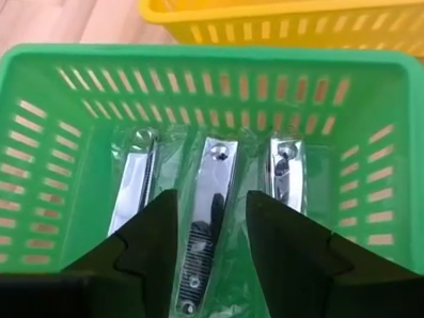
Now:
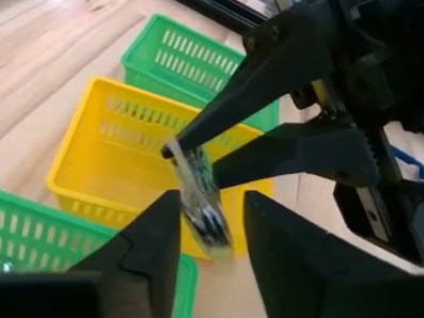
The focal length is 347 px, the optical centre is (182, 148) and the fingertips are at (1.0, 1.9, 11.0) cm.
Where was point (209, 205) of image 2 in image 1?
out of view
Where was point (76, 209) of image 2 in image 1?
[199, 36]
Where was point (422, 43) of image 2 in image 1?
out of view
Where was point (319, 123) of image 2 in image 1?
out of view
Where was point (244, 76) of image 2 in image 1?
out of view
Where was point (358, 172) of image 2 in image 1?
out of view
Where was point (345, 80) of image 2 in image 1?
out of view
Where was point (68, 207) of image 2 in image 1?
[189, 36]
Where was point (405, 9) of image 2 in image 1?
out of view
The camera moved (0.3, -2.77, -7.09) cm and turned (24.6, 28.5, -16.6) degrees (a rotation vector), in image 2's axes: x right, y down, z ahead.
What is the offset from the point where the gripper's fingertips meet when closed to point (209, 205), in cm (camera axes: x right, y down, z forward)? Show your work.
Same point in image 1: out of view, so can't triangulate
Depth ≈ 12.8 cm
Right of the camera = (x − centre x) × depth / focal length = (209 − 182) × 12.8 / 347 = 1.0 cm
Down from the camera = (y − centre y) × depth / focal length = (205 − 148) × 12.8 / 347 = 2.1 cm
From the fingertips = (right, down, depth) − fingertips = (1.0, 2.1, 12.8) − (1.0, 1.9, 11.0) = (0.0, 0.2, 1.8) cm
Between the fingers? no
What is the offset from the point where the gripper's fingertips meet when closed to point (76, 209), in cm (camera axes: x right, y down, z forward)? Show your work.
Same point in image 1: (199, 36)
Lens distortion: small
With the camera's turn undone = (199, 36) rotated by (-24.6, -28.5, 16.6) degrees = (30, 170)
Shift in x = 30 − 76 = -46 px
Pixels from centre = 30 − 182 = -152 px
Depth = (focal length × move right − pixels from centre × move ahead) / shift = (347 × 0.3 − (-152) × (-7.09)) / (-46) = (104.1 − 1077.68) / (-46) = -973.58 / (-46) = 21.2 cm
Right of the camera = (x − centre x) × depth / focal length = (76 − 182) × 21.2 / 347 = -6.5 cm
Down from the camera = (y − centre y) × depth / focal length = (209 − 148) × 21.2 / 347 = 3.7 cm
From the fingertips = (right, down, depth) − fingertips = (-6.5, 3.7, 21.2) − (1.0, 1.9, 11.0) = (-7.5, 1.8, 10.2) cm
Between the fingers? no
